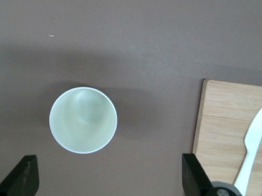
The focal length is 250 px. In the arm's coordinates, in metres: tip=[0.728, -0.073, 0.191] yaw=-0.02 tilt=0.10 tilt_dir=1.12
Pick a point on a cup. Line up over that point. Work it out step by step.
Cup: at (83, 120)
Where the gripper would land: (111, 113)
Offset right in the image ~ -0.042 m
Offset up in the image ~ -0.018 m
Image right, in the arm's axes = (cos(yaw), sin(yaw)) = (cos(-0.02), sin(-0.02)) = (1.000, -0.020)
Image up, in the arm's axes = (-sin(yaw), cos(yaw)) = (0.020, 1.000)
Move = offset right * image right + offset up * image up = -0.042 * (1.000, -0.020) + (-0.018) * (0.020, 1.000) = (-0.042, -0.017) m
New position = tip + move = (0.728, -0.073) + (-0.042, -0.017) = (0.686, -0.090) m
Distance to move = sqrt((-0.042)**2 + (-0.017)**2) = 0.045 m
Lined up to begin with (within 0.02 m)? 0.045 >= 0.02, so no
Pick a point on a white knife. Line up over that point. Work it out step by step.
White knife: at (253, 141)
Where the gripper would land: (111, 113)
Offset right in the image ~ 0.203 m
Offset up in the image ~ -0.053 m
Image right, in the arm's axes = (cos(yaw), sin(yaw)) = (cos(-0.02), sin(-0.02)) = (1.000, -0.020)
Image up, in the arm's axes = (-sin(yaw), cos(yaw)) = (0.020, 1.000)
Move = offset right * image right + offset up * image up = 0.203 * (1.000, -0.020) + (-0.053) * (0.020, 1.000) = (0.202, -0.057) m
New position = tip + move = (0.728, -0.073) + (0.202, -0.057) = (0.930, -0.130) m
Distance to move = sqrt(0.202**2 + (-0.057)**2) = 0.210 m
Lined up to begin with (within 0.02 m)? 0.210 >= 0.02, so no
